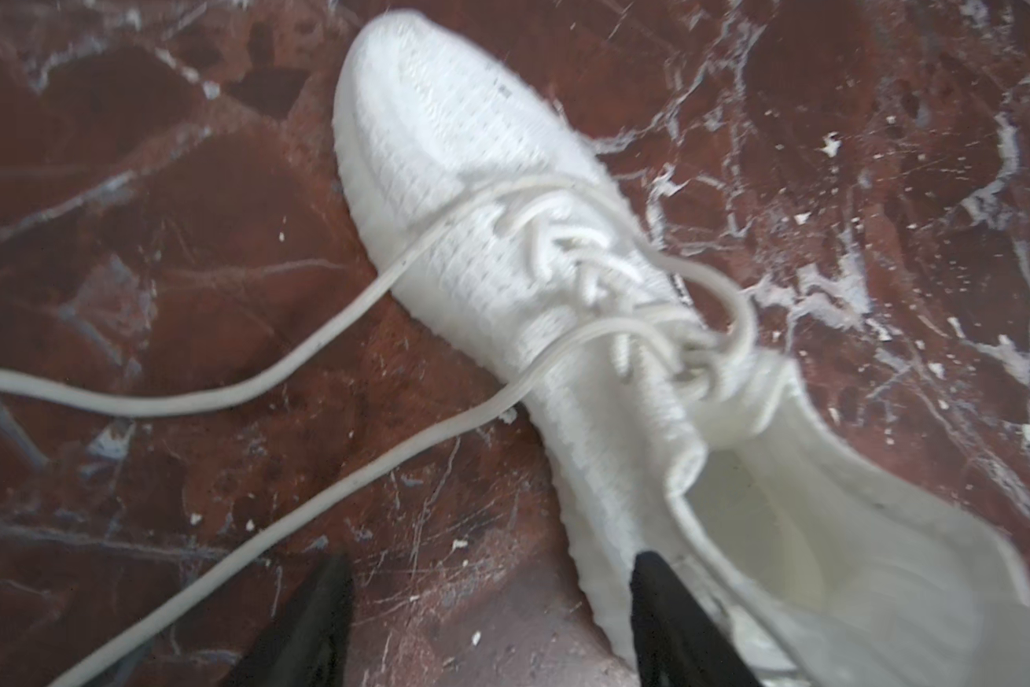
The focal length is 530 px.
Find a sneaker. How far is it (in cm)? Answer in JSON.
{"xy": [863, 589], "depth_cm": 11.8}
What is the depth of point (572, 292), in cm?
15.4
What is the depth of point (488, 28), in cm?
24.4
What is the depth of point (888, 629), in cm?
10.7
